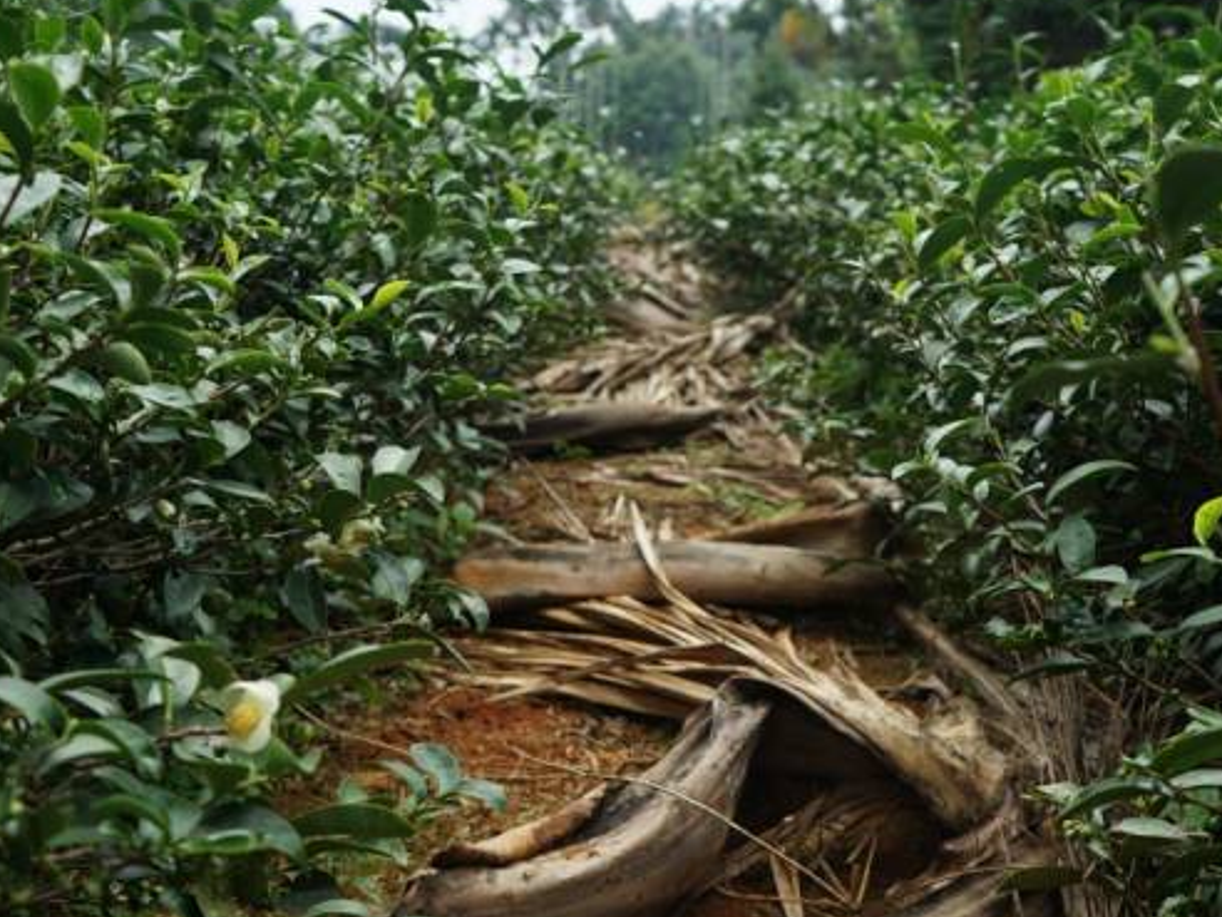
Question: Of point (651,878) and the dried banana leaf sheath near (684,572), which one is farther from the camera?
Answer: The dried banana leaf sheath near (684,572)

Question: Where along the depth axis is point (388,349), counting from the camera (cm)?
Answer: ~136 cm

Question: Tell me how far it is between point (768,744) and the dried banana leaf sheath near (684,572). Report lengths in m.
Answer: ~0.31 m

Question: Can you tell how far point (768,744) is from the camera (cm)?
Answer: ~138 cm

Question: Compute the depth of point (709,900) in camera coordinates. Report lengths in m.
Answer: ~1.27 m

